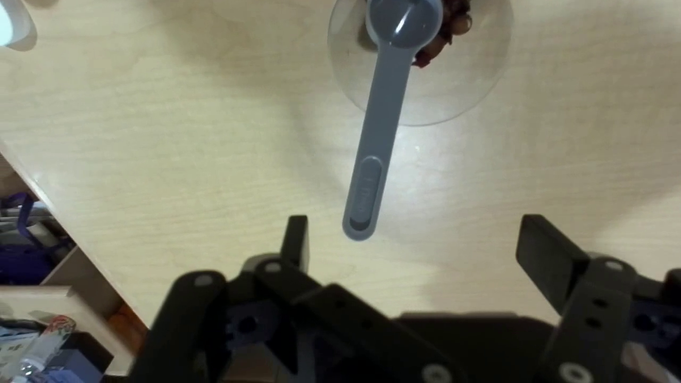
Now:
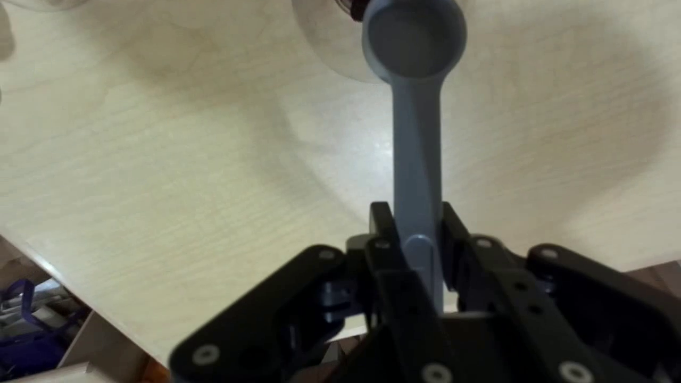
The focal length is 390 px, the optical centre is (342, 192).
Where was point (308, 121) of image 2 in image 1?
[323, 131]
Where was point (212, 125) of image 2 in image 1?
[231, 114]
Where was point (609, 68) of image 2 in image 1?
[625, 151]
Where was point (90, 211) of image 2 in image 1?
[98, 164]
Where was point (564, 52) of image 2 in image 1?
[585, 126]
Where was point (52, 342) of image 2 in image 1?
[40, 259]
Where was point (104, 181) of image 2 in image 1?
[118, 140]
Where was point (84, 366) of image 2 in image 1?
[66, 289]
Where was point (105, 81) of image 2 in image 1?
[138, 50]
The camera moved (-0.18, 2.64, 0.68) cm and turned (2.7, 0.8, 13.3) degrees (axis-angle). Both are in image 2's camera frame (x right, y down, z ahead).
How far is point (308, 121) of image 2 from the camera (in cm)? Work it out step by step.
Match in image 1: (323, 131)
Lens distortion: small
Corrected for the turn = (323, 131) rotated by (-2.7, -0.8, -13.3) degrees = (306, 156)
Parallax in y = 156 − 121 = 35 px
Pixels from centre = 156 − 192 = -36 px
Depth = (focal length × move down − pixels from centre × move ahead) / parallax = (390 × 2.64 − (-36) × 0.68) / 35 = (1029.6 − (-24.48)) / 35 = 1054.08 / 35 = 30.1 cm
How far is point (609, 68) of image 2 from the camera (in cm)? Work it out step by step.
Match in image 1: (625, 151)
Lens distortion: small
Corrected for the turn = (625, 151) rotated by (-2.7, -0.8, -13.3) degrees = (600, 107)
Parallax in y = 107 − 68 = 39 px
Pixels from centre = 107 − 192 = -85 px
Depth = (focal length × move down − pixels from centre × move ahead) / parallax = (390 × 2.64 − (-85) × 0.68) / 39 = (1029.6 − (-57.8)) / 39 = 1087.4 / 39 = 27.9 cm
